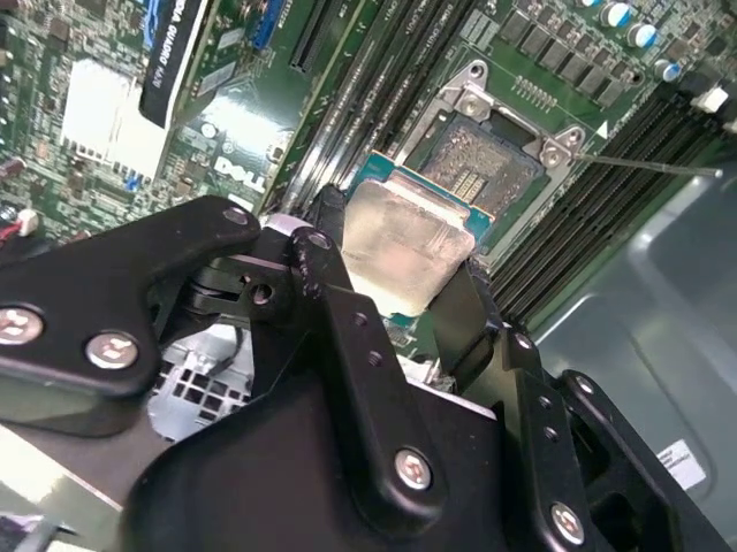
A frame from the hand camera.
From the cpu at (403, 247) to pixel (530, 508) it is 9.1 cm.
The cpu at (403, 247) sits 14.5 cm from the camera.
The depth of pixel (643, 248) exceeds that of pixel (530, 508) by 16.5 cm.
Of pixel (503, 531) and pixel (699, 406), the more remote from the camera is pixel (699, 406).
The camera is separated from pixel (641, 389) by 19.6 cm.
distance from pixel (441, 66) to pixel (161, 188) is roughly 14.9 cm
